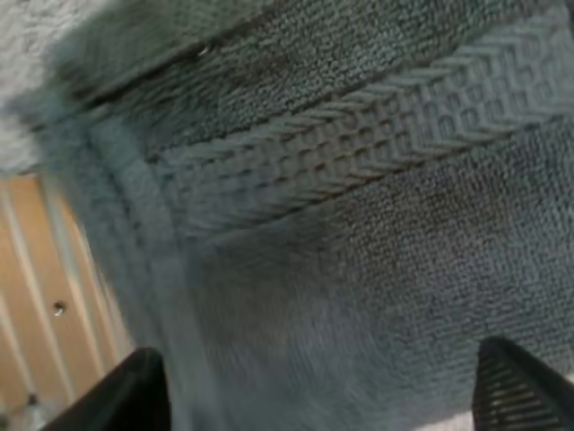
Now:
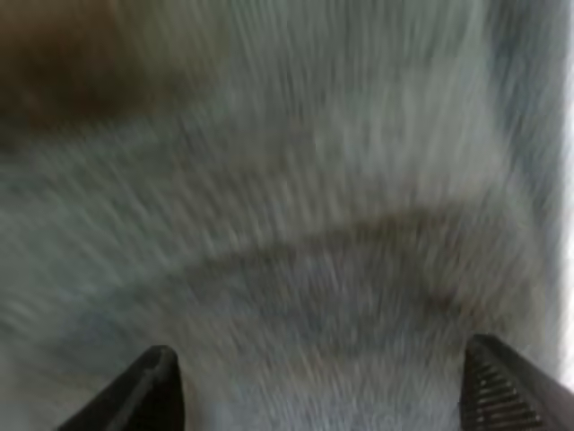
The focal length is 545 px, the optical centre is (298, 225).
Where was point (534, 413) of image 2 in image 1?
on the gripper
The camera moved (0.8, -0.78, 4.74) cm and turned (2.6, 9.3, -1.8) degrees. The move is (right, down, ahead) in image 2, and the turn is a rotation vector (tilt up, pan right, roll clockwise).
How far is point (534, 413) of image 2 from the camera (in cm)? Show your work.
Match in image 1: it moves with the camera, so can't triangulate
Depth by eye ≈ 7.7 cm
